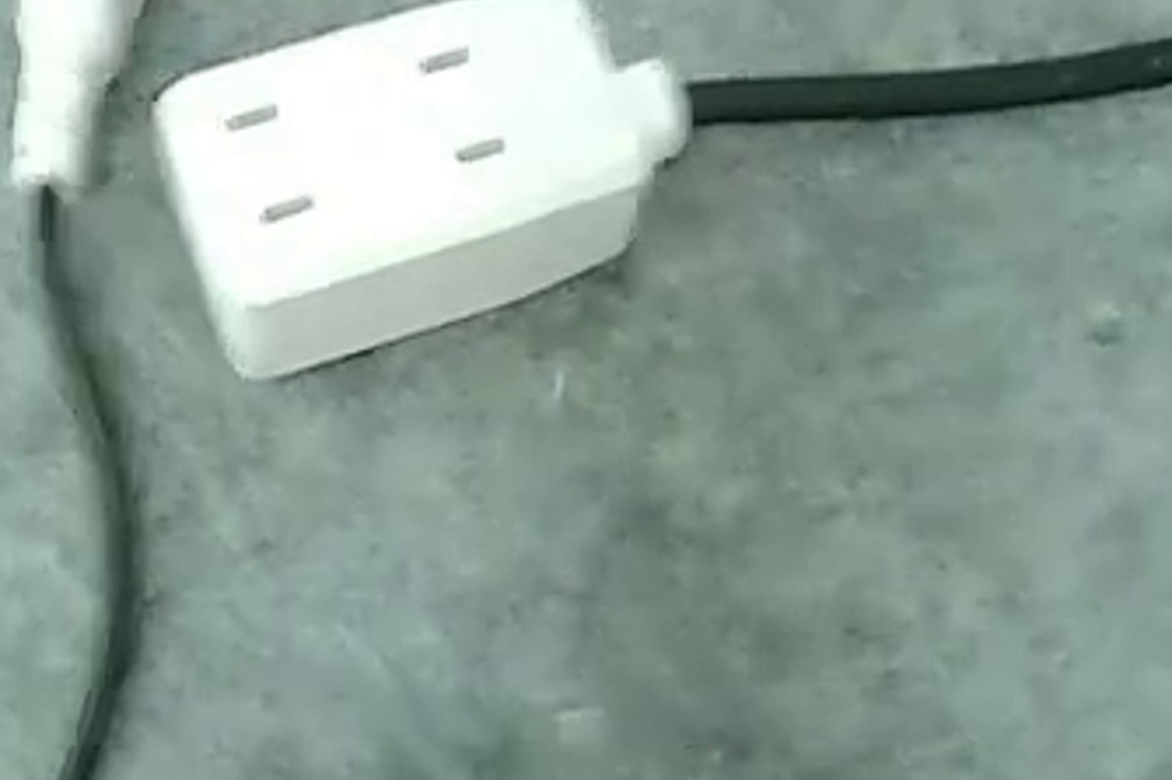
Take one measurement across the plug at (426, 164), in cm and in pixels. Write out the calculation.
Real size: about 5.1 cm
Edges: (191, 241), (676, 83)
Size in the image = sqrt((676 - 191)^2 + (241 - 83)^2) = 510 px
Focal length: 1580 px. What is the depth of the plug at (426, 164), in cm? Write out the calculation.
Depth = focal length * real size / size in the image = 1580 * 5.1 / 510 = 15.8 cm
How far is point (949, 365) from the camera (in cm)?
16.4
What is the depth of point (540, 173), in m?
0.154
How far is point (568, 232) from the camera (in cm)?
15.9
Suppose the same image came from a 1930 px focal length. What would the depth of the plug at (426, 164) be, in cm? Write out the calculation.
Depth = focal length * real size / size in the image = 1930 * 5.1 / 510 = 19.3 cm
